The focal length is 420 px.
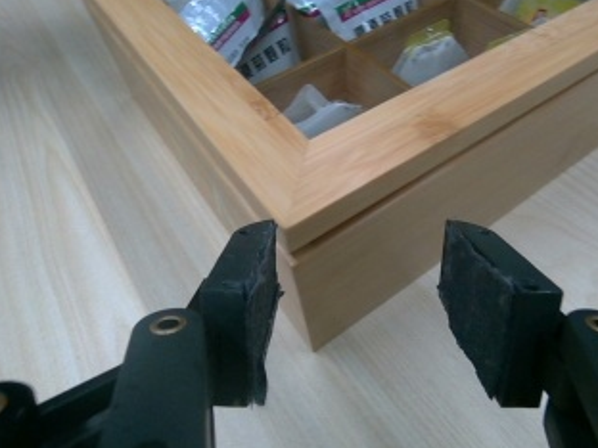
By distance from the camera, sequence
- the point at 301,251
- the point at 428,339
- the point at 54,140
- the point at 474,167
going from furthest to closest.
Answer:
the point at 54,140 → the point at 428,339 → the point at 474,167 → the point at 301,251

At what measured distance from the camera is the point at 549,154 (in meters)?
0.186

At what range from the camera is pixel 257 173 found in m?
0.118

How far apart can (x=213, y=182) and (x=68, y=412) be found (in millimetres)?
122

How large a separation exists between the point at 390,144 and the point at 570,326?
7.2 centimetres

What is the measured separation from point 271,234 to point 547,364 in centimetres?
6.7

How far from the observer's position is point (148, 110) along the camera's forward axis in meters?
0.256

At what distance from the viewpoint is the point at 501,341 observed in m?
0.071

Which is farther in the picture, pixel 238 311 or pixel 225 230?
pixel 225 230

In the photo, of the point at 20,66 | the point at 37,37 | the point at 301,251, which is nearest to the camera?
the point at 301,251

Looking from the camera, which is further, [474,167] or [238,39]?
[238,39]

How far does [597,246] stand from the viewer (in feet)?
0.635

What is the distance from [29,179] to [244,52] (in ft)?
0.534

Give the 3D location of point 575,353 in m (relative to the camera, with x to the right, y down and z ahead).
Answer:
(0.042, 0.020, 0.060)

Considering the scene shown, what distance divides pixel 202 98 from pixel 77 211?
14.4 cm

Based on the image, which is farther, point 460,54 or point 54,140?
point 54,140

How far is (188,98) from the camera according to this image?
0.462 feet

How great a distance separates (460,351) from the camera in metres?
0.172

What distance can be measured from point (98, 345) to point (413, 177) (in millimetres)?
159

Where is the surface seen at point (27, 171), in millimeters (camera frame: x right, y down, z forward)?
(-169, -33, 268)

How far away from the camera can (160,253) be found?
0.220 m

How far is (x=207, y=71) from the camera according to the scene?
5.72 inches

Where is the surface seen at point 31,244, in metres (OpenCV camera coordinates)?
(-0.144, 0.011, 0.233)
